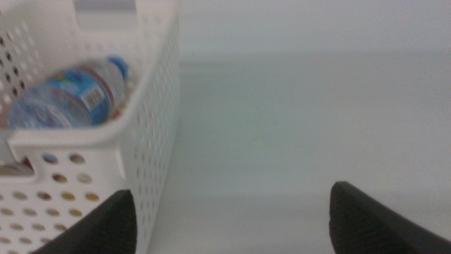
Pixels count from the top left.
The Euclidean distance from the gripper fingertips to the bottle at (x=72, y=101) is 25.0 centimeters.
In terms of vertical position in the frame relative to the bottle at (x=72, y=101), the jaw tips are further down.
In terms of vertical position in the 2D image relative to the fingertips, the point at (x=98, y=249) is further down.
